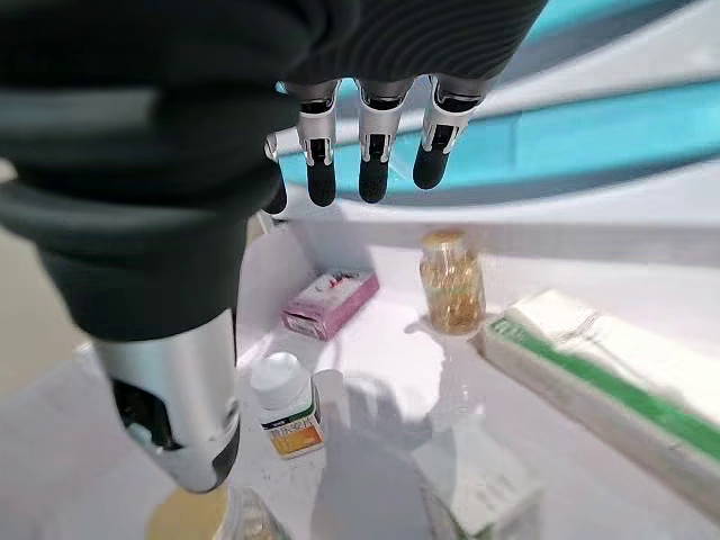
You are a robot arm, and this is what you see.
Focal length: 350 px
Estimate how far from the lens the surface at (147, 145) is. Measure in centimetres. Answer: approximately 4.1 centimetres
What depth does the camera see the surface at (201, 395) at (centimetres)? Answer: approximately 6.5 centimetres
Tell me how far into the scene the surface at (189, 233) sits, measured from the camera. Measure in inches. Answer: approximately 1.9 inches
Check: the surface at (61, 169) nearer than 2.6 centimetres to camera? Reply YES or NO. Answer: NO
